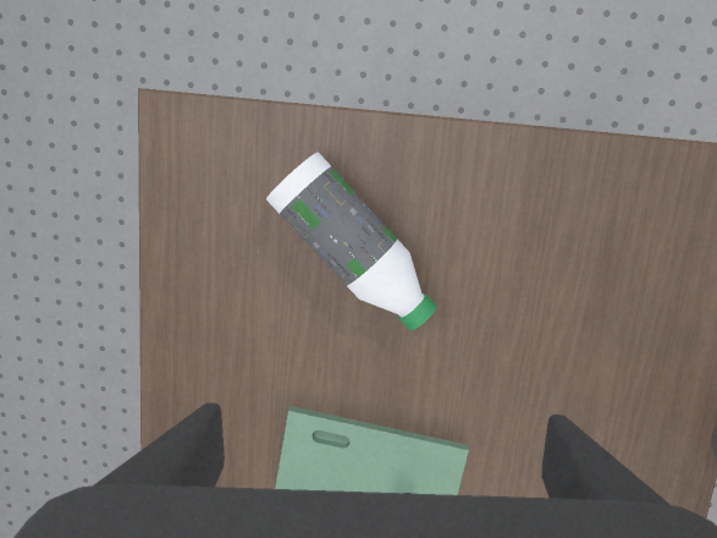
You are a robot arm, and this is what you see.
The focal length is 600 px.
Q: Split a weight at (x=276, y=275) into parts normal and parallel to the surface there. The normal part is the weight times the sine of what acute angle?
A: 90°
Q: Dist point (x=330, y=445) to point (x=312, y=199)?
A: 23 cm
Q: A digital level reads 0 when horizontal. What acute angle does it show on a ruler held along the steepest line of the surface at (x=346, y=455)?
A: 0°
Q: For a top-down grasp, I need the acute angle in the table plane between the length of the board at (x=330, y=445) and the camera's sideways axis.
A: 10°
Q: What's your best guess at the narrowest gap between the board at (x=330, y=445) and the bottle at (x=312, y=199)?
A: 11 cm
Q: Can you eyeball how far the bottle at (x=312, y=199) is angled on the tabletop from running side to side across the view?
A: 47°
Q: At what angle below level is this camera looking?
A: 74°
